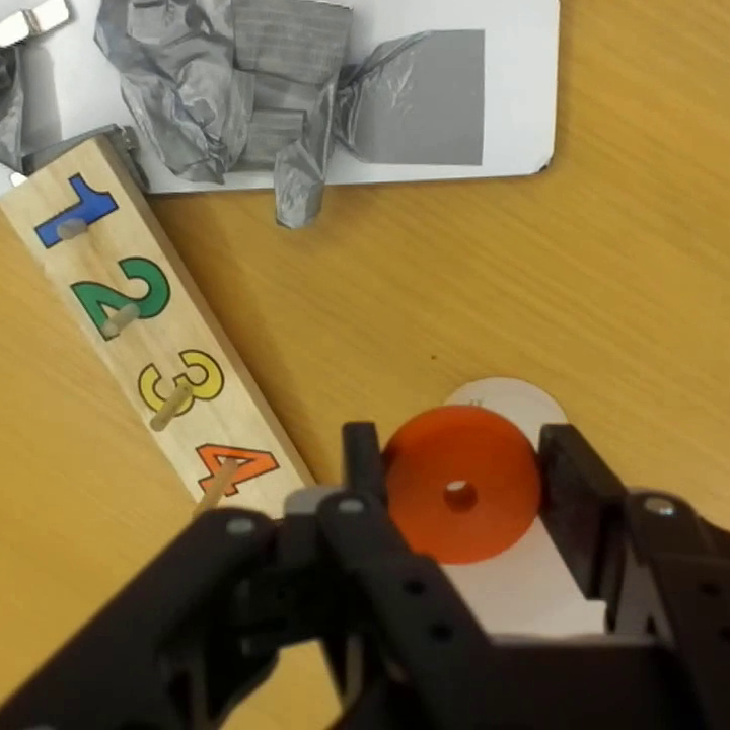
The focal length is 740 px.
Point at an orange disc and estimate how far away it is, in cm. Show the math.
Position in the image: (460, 454)
Edges: (455, 406), (471, 562)
Apparent size = √((471 − 455)² + (562 − 406)²) = 157 px
Actual size ≈ 3.5 cm
Depth = focal length × actual size ÷ apparent size = 740 × 3.5 ÷ 157 = 16.5 cm
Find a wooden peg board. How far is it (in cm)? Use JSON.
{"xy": [114, 267], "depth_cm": 30.2}
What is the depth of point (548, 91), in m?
0.266
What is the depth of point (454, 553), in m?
0.162
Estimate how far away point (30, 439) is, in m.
0.366
